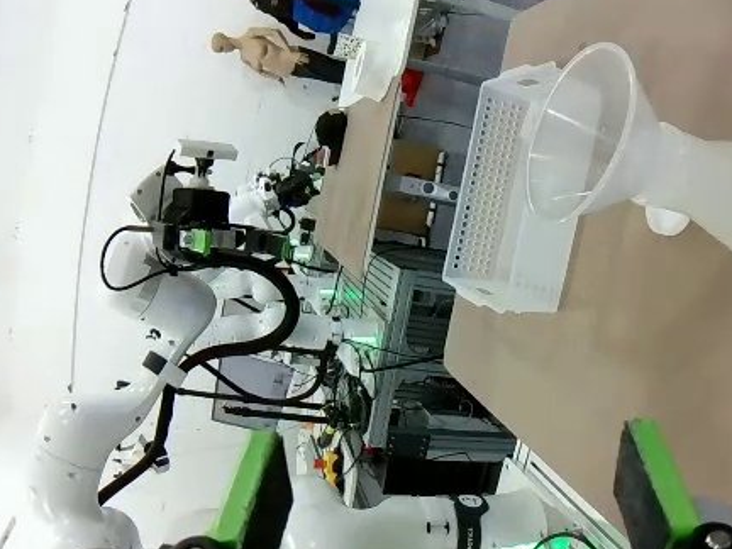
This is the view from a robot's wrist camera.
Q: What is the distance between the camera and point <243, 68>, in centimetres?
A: 445.7 centimetres from the camera.
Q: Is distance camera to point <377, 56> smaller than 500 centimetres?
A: Yes
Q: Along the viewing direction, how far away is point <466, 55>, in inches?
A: Its depth is about 148.1 inches.
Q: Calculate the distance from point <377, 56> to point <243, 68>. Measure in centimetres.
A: Straight line: 284.4 centimetres.
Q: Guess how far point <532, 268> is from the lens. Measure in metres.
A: About 0.662 metres.
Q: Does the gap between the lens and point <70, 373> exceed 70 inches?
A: Yes
